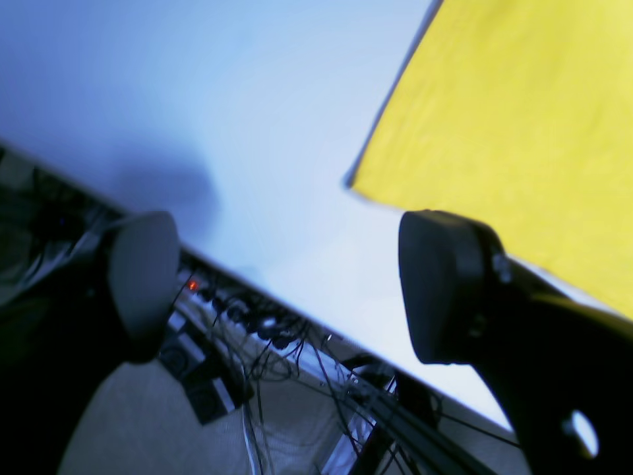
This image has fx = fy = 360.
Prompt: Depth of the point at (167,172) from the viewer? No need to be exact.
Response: 0.19 m

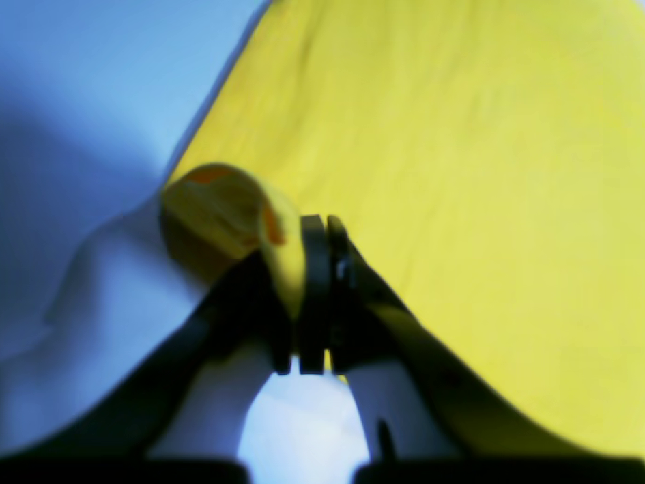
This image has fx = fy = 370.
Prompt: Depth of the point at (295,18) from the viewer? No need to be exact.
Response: 0.21 m

